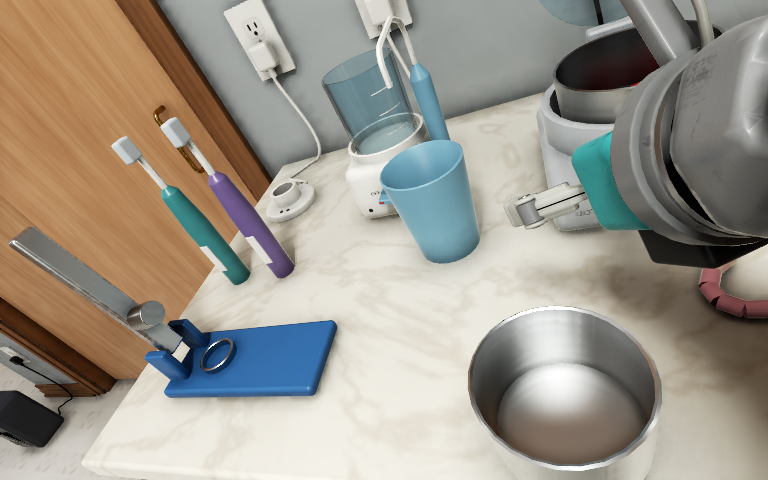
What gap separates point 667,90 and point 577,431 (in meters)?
0.22

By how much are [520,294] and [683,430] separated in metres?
0.15

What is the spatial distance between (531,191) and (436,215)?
149 mm

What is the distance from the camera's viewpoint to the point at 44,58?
0.80 m

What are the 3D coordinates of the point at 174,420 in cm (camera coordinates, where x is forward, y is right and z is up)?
(41.9, -21.4, -18.4)

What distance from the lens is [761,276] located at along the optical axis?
300 mm

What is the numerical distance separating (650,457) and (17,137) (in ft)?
4.24

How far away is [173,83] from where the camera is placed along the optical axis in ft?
2.51

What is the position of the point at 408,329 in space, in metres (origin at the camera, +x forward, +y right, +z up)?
(0.390, 0.023, -0.085)

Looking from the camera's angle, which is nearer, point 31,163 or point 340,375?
point 340,375

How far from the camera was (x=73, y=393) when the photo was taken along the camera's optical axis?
2.01 m

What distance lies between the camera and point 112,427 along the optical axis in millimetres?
447

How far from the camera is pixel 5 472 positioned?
70.75 inches

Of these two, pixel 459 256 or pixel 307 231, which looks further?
pixel 307 231

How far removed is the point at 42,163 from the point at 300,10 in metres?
0.81

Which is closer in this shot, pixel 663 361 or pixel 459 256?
pixel 663 361

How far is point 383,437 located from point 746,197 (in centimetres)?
28.5

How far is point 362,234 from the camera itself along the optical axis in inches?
21.28

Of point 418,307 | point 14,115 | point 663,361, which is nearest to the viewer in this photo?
point 663,361

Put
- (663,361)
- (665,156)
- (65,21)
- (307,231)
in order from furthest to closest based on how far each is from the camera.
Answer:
(65,21), (307,231), (663,361), (665,156)

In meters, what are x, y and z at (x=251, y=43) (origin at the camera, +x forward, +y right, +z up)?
(0.676, -0.218, 0.323)

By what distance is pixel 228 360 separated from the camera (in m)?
0.43

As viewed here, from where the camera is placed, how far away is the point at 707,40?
133mm
